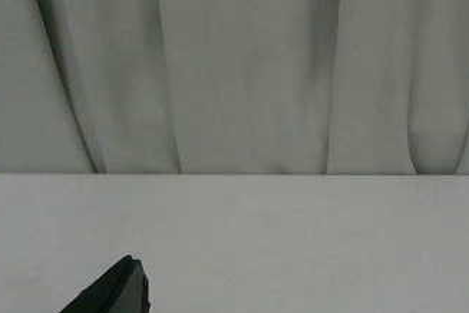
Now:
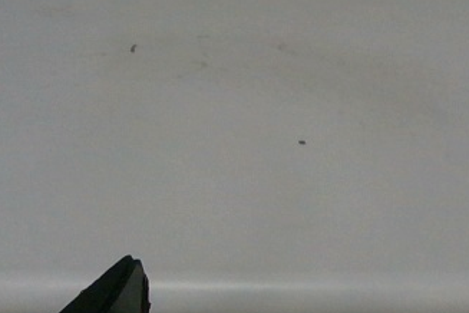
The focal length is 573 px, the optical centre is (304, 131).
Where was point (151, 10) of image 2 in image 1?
hidden
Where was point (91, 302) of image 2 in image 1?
on the gripper
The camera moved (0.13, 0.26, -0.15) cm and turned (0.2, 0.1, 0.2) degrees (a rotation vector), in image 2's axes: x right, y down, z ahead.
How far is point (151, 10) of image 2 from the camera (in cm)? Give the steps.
Match in image 1: hidden, so can't triangulate
Depth ≈ 58.3 cm
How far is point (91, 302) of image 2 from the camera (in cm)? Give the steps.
Match in image 1: it moves with the camera, so can't triangulate
Depth ≈ 8.6 cm
